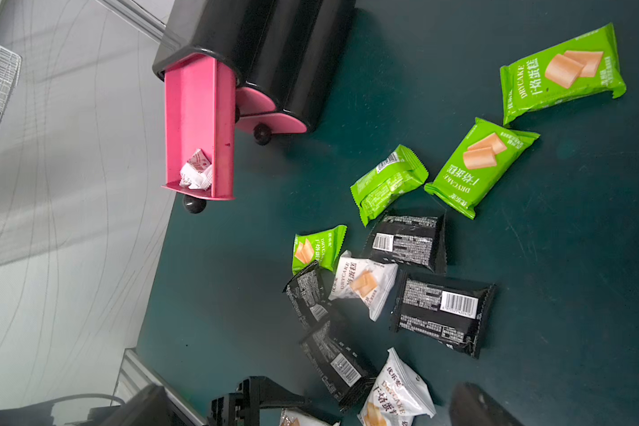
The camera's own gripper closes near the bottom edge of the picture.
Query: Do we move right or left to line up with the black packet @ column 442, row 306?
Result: Confirmed: right.
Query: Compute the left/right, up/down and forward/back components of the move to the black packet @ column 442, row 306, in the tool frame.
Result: It's 11.7 centimeters to the right, 7.7 centimeters down and 14.2 centimeters forward in the gripper's frame.
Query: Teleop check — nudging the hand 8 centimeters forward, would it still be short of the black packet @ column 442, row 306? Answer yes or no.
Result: yes
